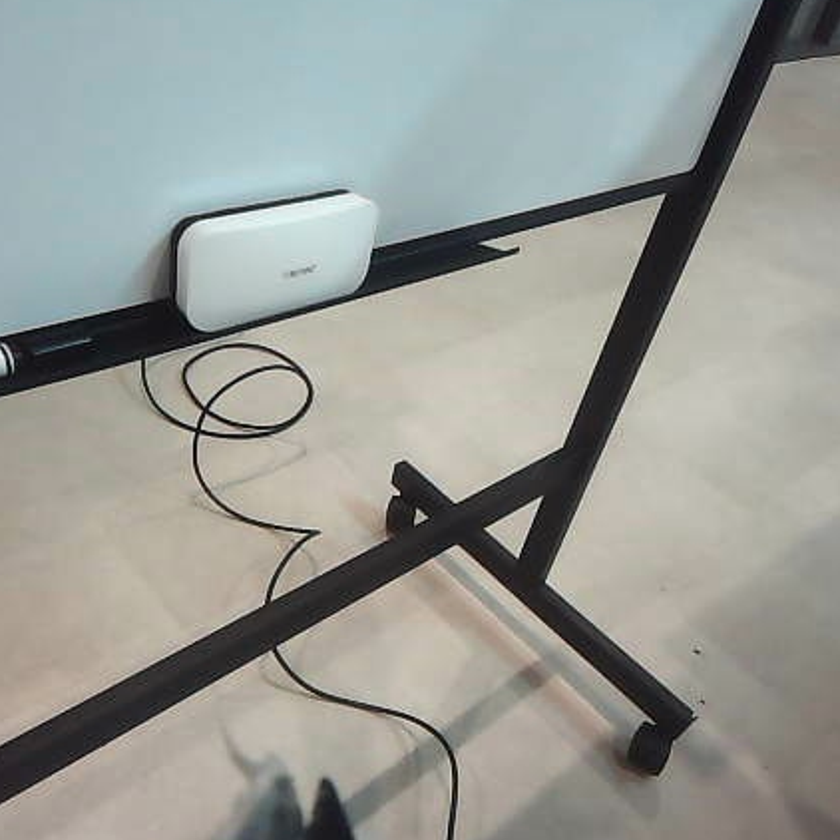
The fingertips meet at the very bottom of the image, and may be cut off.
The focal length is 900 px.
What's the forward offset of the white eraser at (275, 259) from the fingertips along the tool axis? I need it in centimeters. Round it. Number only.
42
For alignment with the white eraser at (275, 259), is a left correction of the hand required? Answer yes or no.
yes
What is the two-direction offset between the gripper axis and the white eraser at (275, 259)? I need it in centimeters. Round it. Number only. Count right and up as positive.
(-6, -7)
